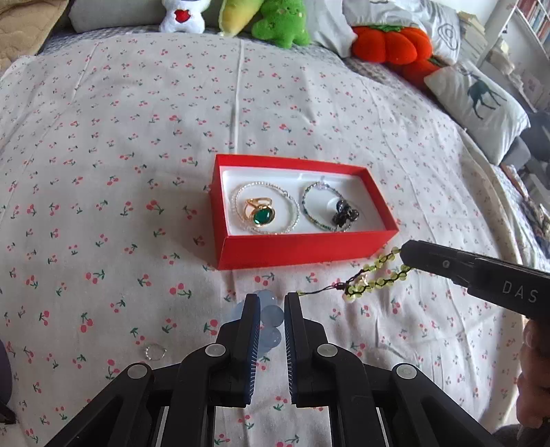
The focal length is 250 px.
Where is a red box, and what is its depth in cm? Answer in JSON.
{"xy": [296, 249], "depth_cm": 22.2}
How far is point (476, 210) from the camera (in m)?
0.416
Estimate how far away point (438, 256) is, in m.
0.138
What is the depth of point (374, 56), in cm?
67.8
